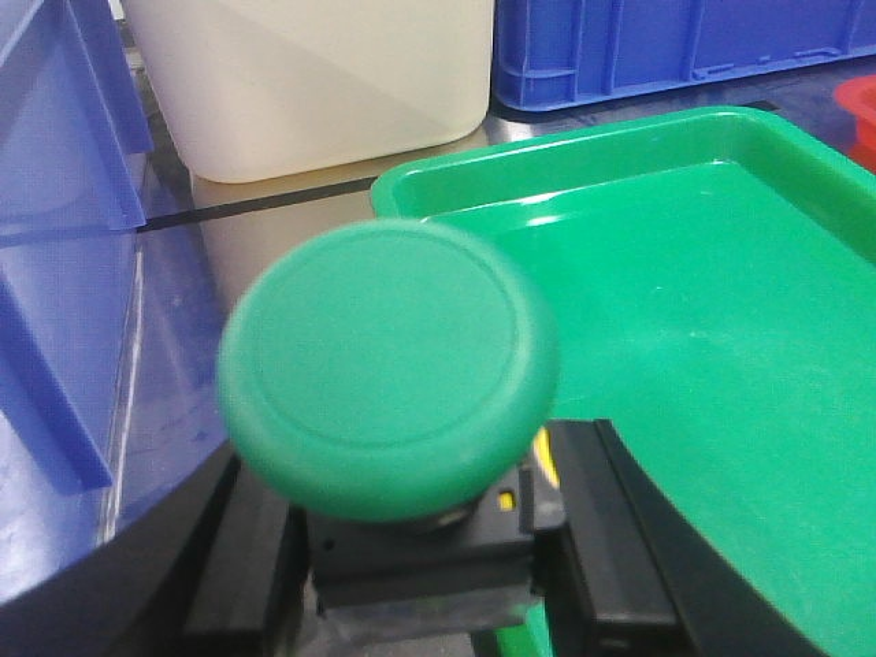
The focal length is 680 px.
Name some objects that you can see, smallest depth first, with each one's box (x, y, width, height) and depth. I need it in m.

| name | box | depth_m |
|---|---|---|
| blue plastic crate | [0, 0, 152, 604] | 0.320 |
| green plastic tray | [372, 108, 504, 549] | 0.345 |
| white plastic bin | [122, 0, 372, 182] | 0.410 |
| red plastic bowl | [835, 75, 41, 77] | 0.427 |
| blue plastic crate | [493, 0, 383, 111] | 0.479 |

